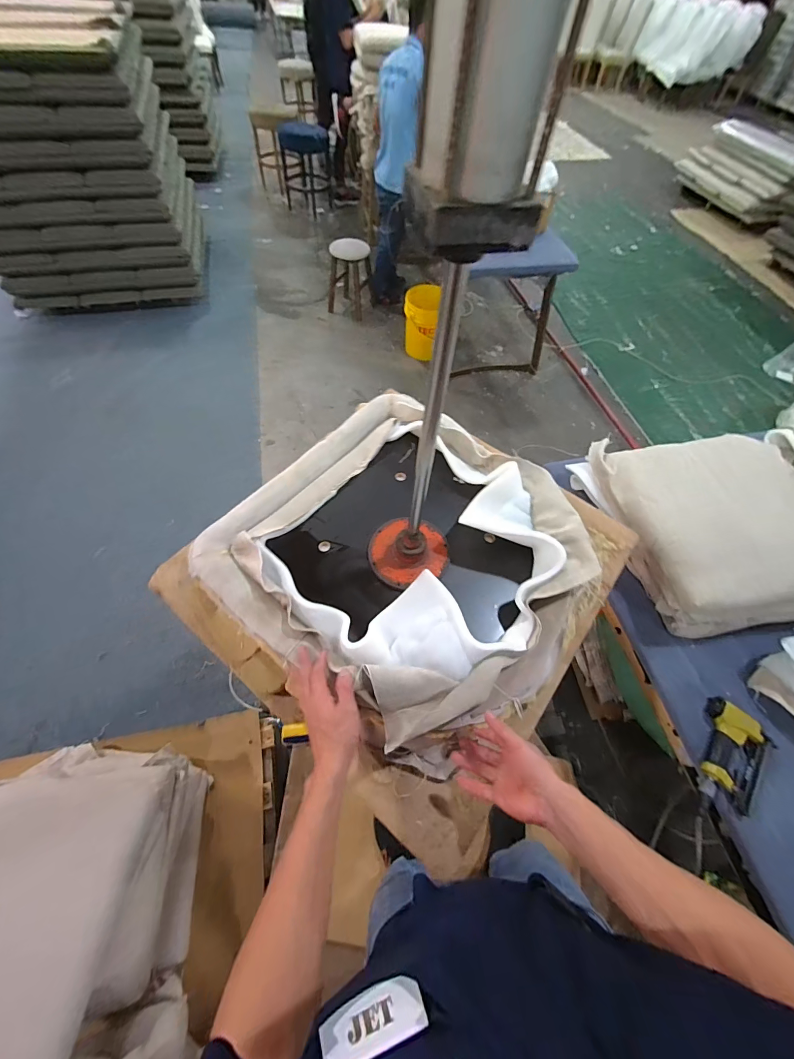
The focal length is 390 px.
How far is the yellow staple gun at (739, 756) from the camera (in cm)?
84.6
